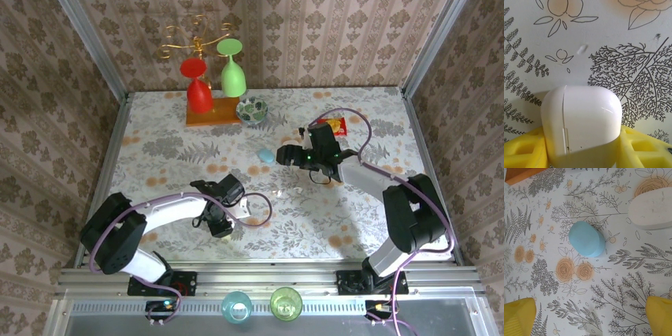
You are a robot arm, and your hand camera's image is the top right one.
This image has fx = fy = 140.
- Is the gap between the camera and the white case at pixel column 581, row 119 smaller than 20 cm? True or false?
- True
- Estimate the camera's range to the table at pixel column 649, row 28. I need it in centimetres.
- 7.0 cm, roughly.
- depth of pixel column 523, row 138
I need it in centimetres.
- Roughly 7.1 cm from the viewpoint.
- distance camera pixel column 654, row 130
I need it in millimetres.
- 95 mm, roughly.
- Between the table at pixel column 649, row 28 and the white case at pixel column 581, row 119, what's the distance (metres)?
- 0.057 m
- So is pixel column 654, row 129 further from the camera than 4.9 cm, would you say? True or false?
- True
